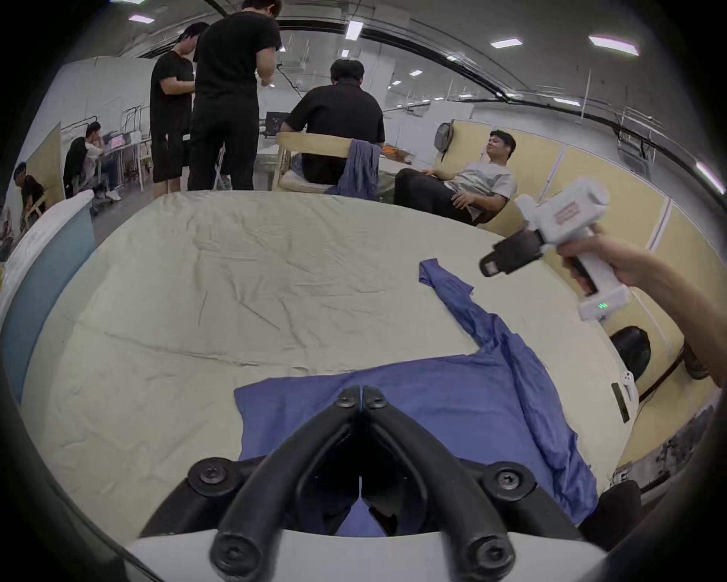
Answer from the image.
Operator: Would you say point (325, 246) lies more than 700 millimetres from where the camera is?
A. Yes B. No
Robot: B
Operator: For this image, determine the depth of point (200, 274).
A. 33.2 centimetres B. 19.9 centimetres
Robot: A
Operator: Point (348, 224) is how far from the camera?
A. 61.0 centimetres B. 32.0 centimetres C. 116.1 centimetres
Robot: A
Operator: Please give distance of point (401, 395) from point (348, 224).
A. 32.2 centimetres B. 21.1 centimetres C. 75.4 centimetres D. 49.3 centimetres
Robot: D
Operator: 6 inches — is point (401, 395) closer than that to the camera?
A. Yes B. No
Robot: B
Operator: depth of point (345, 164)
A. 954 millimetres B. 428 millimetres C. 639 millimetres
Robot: A
